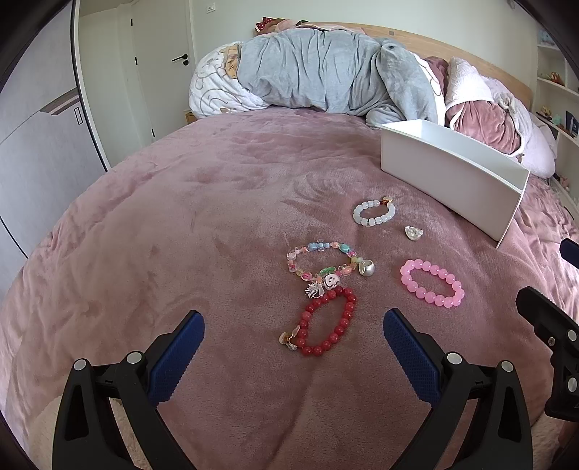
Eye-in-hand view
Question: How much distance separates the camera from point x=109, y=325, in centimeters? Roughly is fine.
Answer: 20 centimeters

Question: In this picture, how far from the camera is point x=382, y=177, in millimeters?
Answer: 390 millimeters

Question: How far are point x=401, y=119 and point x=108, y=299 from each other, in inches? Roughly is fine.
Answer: 35 inches

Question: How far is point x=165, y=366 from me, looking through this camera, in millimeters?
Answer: 64 millimeters

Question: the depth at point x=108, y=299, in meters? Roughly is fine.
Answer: 0.22 meters

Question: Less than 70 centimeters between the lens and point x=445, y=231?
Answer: yes

